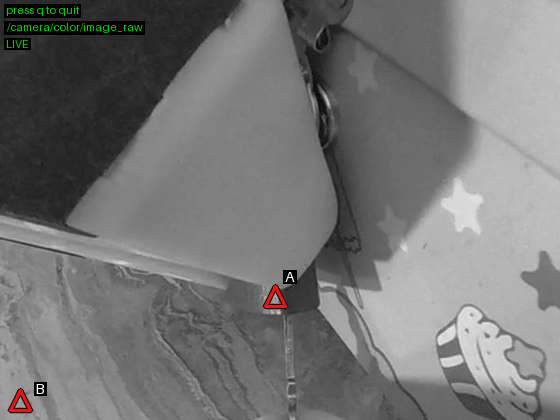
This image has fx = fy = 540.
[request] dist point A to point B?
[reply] 10.3 centimeters
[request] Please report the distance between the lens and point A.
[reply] 8.9 centimeters
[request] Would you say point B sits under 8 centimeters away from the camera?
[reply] no
